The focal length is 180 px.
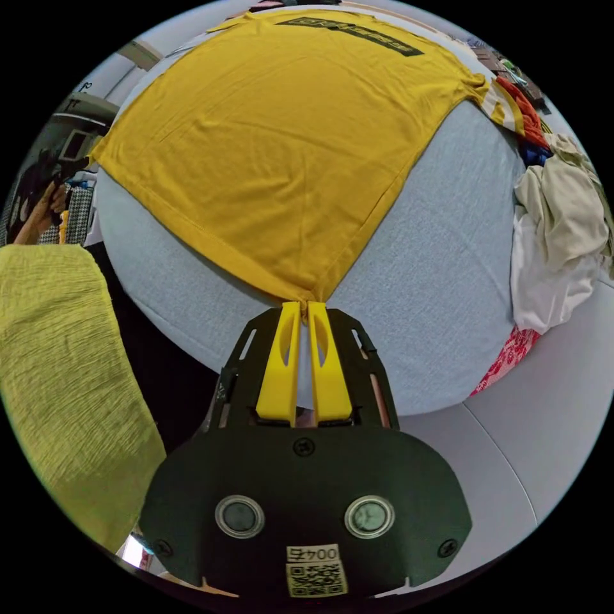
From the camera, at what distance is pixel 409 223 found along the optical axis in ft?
0.569

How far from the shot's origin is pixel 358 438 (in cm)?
4.6

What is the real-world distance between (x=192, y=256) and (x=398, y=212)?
0.252 metres

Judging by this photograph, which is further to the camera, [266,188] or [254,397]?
[266,188]

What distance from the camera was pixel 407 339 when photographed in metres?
0.214

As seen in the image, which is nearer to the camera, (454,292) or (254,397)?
(254,397)

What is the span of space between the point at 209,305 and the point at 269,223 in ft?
0.406

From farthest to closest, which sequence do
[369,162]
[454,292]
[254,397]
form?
[454,292] → [369,162] → [254,397]

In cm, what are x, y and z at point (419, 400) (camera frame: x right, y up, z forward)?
(18.9, -14.8, 24.5)

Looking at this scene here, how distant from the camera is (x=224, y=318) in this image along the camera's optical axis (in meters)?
0.209

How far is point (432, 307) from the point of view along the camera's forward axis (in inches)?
7.91

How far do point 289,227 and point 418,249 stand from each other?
0.153 m

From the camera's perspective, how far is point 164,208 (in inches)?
6.40

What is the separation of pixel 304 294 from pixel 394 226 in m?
0.131

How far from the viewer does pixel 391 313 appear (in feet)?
0.669

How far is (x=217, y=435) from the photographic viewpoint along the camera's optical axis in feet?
0.150

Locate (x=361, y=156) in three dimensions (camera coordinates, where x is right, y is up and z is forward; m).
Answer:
(0.059, 0.175, 0.149)

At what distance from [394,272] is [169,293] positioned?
295mm

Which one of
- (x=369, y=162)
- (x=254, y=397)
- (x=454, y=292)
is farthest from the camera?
(x=454, y=292)

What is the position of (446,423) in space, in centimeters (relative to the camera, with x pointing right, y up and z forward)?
(58.1, -46.5, 52.5)

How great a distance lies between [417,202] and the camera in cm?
16.5

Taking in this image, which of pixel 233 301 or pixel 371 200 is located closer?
pixel 371 200

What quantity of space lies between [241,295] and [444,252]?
25.9 centimetres
